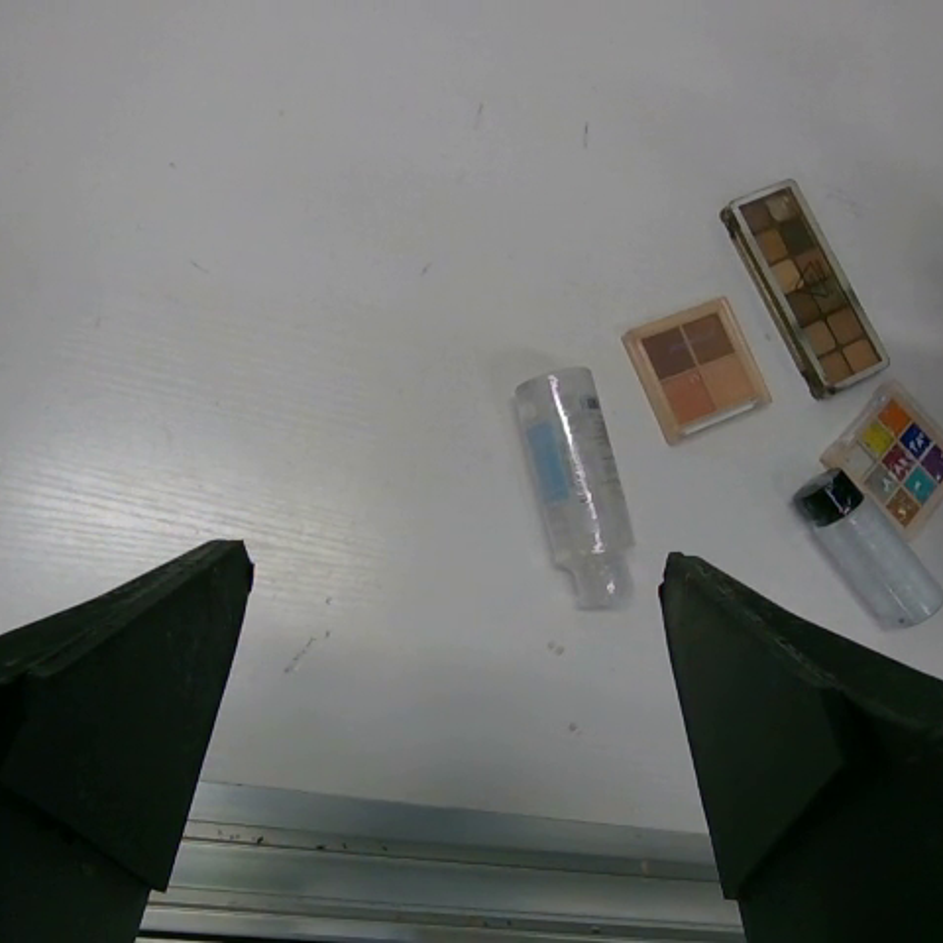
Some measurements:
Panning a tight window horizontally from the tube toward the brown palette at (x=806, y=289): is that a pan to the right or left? Right.
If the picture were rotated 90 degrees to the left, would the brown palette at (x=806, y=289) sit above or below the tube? Above.
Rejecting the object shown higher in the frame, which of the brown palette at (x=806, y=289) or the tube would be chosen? The tube.
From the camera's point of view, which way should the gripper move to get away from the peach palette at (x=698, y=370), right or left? Left.
